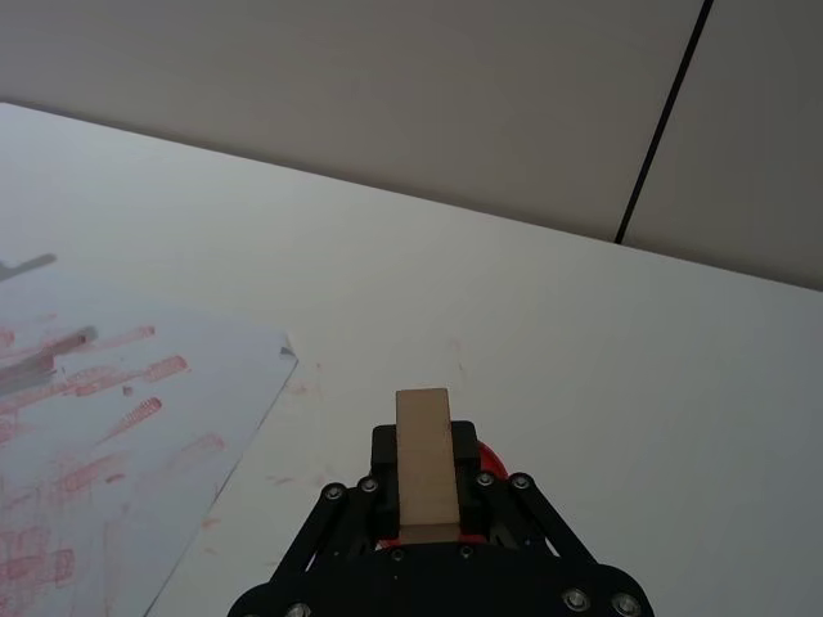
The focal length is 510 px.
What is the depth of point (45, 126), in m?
0.44
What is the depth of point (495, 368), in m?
0.27
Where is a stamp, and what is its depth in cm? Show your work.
Position in the image: (425, 460)
Opposite edges: (398, 466), (454, 463)
Apparent size = √((454 - 398)² + (466 - 463)²) = 56 px
True size ≈ 1.7 cm
Depth = focal length · true size / apparent size = 510 · 1.7 / 56 = 15.5 cm
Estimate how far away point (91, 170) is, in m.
0.40
